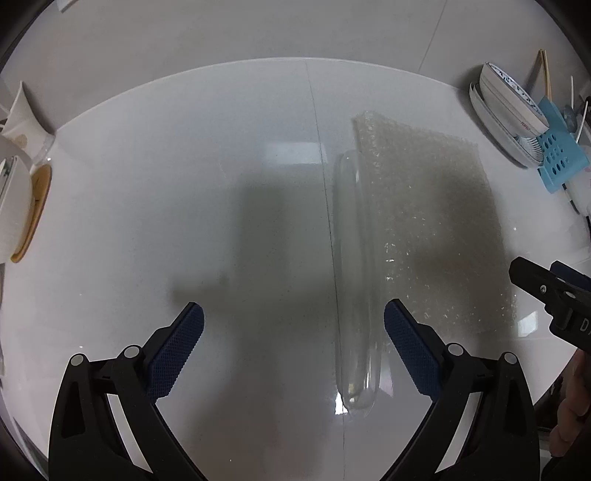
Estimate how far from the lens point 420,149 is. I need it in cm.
19.7 centimeters
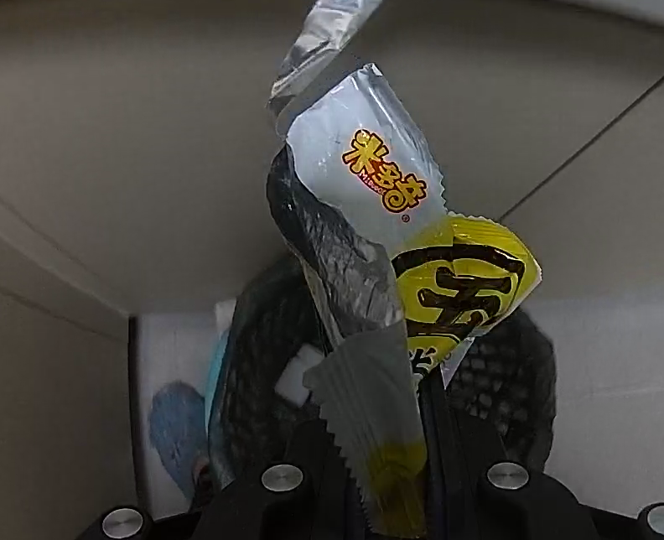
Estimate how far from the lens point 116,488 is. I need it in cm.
64.7 centimeters
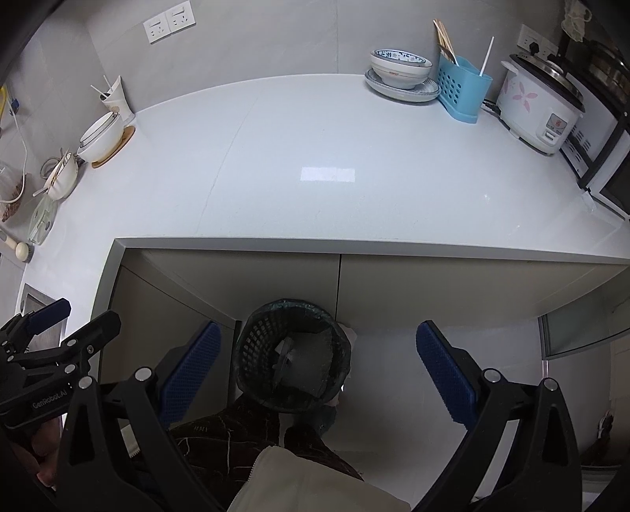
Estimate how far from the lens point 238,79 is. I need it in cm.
55.0 centimeters
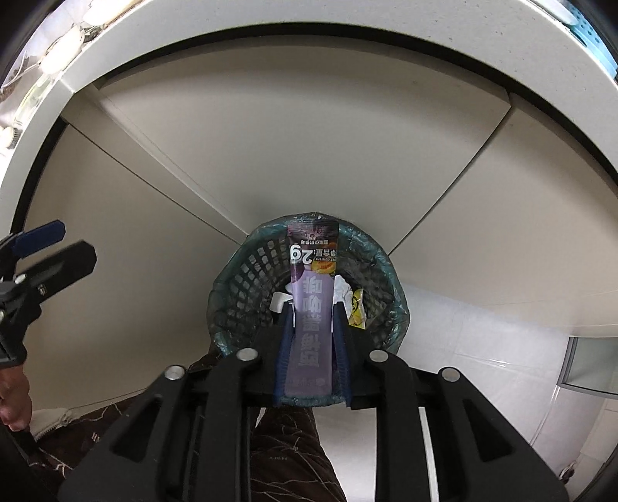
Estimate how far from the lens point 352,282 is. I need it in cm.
49.9 centimeters
